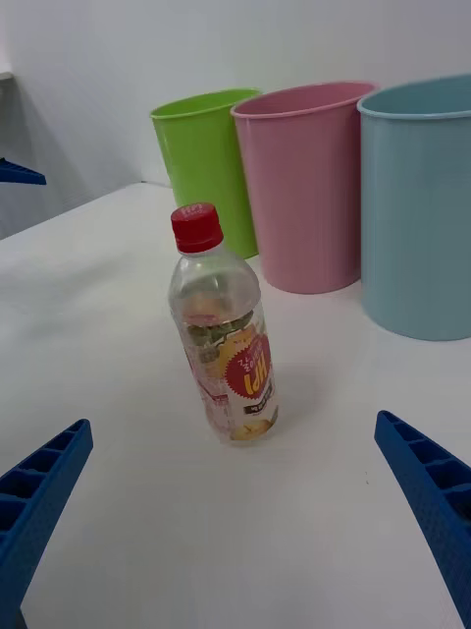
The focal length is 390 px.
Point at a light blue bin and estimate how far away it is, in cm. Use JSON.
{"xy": [420, 201], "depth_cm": 32.7}
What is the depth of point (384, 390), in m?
0.365
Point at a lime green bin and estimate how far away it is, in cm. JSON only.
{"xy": [207, 157], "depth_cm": 50.5}
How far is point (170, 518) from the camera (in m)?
0.303
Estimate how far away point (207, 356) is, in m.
0.281
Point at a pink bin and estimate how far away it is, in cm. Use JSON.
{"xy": [304, 182], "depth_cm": 41.6}
